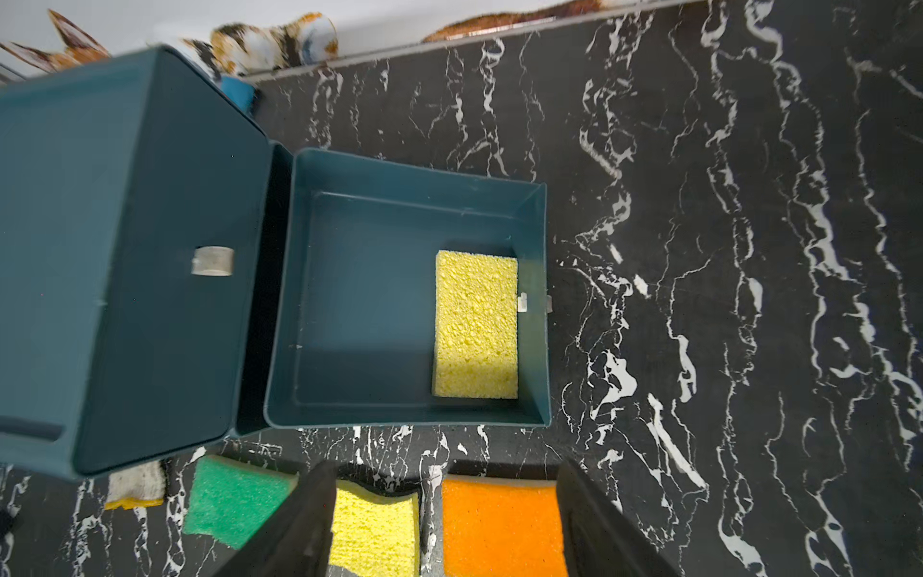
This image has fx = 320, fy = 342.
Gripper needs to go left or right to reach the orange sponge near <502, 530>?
Right
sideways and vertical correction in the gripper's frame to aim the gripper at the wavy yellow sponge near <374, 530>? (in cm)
Left: 6.8 cm, down: 22.4 cm
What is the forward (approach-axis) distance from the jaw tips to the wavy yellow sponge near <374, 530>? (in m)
~0.110 m
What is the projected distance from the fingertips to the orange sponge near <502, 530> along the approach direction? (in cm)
~9.8 cm
